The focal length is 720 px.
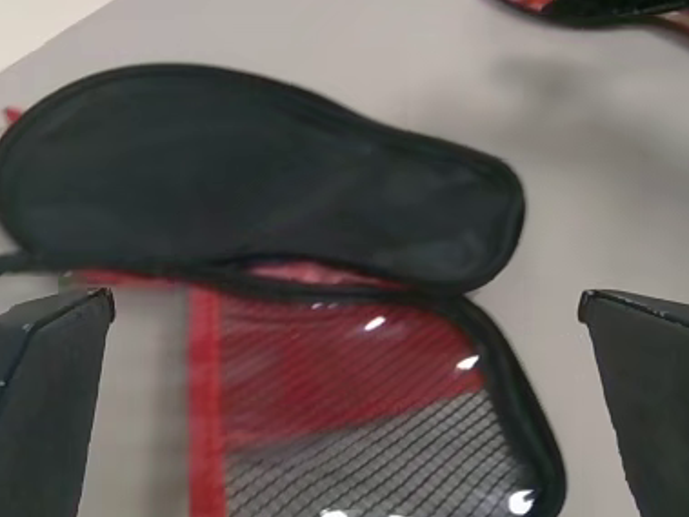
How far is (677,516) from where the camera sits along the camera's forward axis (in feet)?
0.271

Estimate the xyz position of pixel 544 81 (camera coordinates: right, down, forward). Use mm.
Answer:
(113, -101, 414)

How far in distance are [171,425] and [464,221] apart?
0.493ft

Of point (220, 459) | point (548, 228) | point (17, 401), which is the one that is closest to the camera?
point (17, 401)

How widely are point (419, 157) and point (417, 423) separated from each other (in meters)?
0.152

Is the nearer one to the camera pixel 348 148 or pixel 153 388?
pixel 153 388

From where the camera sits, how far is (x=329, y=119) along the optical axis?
39.4cm

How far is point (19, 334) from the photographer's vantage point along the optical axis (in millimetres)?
73

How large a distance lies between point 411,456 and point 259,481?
0.050m

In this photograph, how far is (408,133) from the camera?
37.3cm

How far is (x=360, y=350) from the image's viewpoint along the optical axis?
271 millimetres

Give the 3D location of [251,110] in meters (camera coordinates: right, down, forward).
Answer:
(-0.053, -0.084, 0.407)

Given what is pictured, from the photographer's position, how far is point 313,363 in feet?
0.873

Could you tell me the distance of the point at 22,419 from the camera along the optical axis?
0.068m

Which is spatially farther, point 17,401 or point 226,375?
point 226,375

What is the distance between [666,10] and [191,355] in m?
0.279

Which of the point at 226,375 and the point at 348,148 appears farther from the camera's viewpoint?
the point at 348,148

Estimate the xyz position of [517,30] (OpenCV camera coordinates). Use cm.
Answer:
(11.0, -14.6, 46.5)

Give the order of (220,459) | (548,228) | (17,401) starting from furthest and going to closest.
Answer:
(548,228) → (220,459) → (17,401)

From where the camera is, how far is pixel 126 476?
0.233 meters

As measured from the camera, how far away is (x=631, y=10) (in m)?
0.365

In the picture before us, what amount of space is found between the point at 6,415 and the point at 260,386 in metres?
0.194
